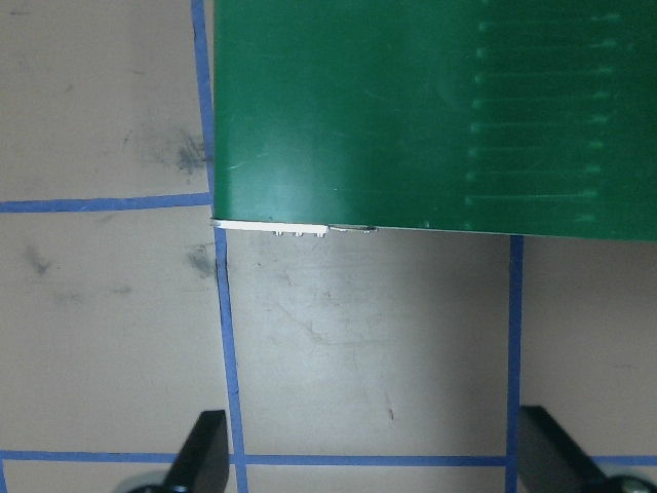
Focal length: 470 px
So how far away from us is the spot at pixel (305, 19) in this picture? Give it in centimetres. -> Approximately 29.7 centimetres
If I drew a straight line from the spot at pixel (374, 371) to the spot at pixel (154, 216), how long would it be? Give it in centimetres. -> Approximately 22.9 centimetres
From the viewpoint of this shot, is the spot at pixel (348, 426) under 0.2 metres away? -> No
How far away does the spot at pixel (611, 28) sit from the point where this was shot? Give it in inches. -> Approximately 11.3 inches
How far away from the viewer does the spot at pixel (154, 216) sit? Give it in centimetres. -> Approximately 40.2 centimetres
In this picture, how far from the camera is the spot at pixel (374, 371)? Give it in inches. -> Approximately 16.1 inches
